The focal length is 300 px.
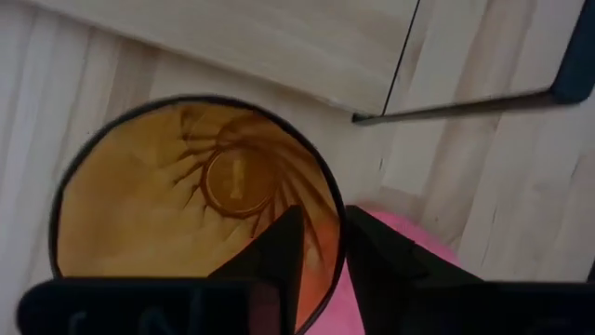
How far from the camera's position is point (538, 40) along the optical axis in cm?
27.3

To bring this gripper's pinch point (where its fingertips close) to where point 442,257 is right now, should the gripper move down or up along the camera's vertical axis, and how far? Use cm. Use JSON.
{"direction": "down", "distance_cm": 5.0}

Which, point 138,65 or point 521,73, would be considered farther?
point 521,73

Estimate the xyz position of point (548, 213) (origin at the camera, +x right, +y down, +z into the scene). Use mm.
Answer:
(243, 42, 289)

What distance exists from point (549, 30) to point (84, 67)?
39.9 cm

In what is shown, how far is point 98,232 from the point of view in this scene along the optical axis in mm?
98

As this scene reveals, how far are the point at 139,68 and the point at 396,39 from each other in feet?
0.63

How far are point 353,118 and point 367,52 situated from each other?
58mm

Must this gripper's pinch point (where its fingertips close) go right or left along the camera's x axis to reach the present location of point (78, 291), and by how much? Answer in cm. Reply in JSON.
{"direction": "left", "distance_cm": 3.6}

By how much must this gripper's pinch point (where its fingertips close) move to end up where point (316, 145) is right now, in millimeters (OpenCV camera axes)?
(4, -40, 143)

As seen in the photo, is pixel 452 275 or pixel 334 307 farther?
pixel 334 307

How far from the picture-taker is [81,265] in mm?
91

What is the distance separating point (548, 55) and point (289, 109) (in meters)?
0.25

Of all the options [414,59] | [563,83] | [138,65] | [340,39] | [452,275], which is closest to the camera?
[452,275]

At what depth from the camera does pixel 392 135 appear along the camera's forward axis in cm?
26.0

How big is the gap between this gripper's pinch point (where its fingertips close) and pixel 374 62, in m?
0.14

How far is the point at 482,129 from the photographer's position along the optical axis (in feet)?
0.89

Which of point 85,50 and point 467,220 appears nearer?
point 85,50

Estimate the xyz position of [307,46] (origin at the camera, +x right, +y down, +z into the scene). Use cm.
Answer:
(0.5, -8.3, 20.2)

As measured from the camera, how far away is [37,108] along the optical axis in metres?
0.22

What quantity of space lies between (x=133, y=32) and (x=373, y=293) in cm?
20.3

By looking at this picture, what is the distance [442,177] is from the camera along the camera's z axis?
270 mm

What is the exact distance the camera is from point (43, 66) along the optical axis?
0.724ft

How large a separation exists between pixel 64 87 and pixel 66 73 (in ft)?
0.03

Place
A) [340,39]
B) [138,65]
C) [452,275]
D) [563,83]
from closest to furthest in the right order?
[452,275], [563,83], [340,39], [138,65]

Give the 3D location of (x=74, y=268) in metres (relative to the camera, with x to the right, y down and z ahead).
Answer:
(-0.067, 0.029, 0.088)

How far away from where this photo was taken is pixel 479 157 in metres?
0.27
